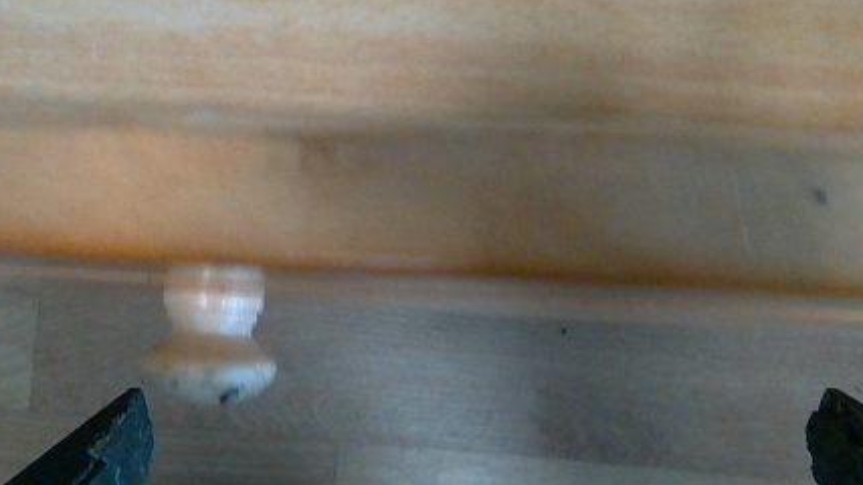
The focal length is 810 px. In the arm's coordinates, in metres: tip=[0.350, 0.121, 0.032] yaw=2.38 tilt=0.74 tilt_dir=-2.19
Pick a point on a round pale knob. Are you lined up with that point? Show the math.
Round pale knob: at (211, 360)
Spot straight below the gripper: (488, 401)
Offset right in the image: about -0.046 m
Offset up in the image: about 0.007 m
Image right, in the arm's axes = (cos(yaw), sin(yaw)) = (cos(2.38), sin(2.38)) = (-0.724, 0.690)
Image up, in the arm's axes = (-sin(yaw), cos(yaw)) = (-0.690, -0.724)
Move = offset right * image right + offset up * image up = -0.046 * (-0.724, 0.690) + 0.007 * (-0.690, -0.724) = (0.028, -0.037) m
Goal = tip + move = (0.350, 0.121) + (0.028, -0.037) = (0.378, 0.084) m
Length of the move = sqrt(0.028^2 + (-0.037)^2) = 0.046 m
Lined up (within 0.02 m)? 0.046 >= 0.02, so no
